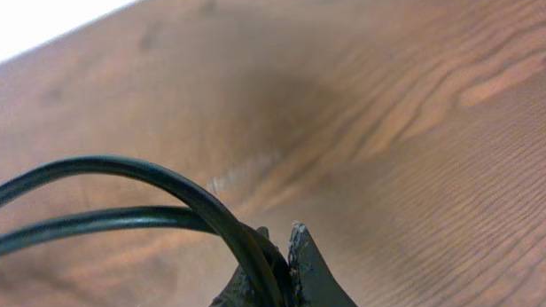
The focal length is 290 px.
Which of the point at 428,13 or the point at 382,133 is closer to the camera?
the point at 382,133

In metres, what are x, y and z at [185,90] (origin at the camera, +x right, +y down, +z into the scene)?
(-0.104, -0.075, 0.343)

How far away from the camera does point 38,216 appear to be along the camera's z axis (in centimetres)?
31.1

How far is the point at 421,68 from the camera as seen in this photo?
12.38 inches

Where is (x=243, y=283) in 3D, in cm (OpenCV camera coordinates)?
(-0.7, 3.0, 6.6)

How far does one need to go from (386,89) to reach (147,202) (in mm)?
282

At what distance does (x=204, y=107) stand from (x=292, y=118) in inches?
4.05

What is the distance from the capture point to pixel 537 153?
26.9cm

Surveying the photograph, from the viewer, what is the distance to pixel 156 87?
0.351m

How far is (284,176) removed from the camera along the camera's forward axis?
293 millimetres

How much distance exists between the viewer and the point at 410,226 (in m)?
0.261

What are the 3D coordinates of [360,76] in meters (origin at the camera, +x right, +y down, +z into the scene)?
(0.098, -0.086, 0.321)

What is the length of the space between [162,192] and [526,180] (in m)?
0.353

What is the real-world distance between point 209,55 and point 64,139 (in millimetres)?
201

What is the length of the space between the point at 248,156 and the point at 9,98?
1.099ft

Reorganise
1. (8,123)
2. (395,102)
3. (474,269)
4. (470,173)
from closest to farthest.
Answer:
(474,269)
(470,173)
(395,102)
(8,123)

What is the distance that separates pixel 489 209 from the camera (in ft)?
0.845

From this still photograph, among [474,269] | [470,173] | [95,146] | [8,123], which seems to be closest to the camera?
[474,269]

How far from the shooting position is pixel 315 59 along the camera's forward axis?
0.336 meters

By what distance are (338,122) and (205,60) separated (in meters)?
0.181

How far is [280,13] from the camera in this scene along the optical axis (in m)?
0.366

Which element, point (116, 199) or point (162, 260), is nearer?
point (162, 260)

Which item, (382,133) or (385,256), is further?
(382,133)
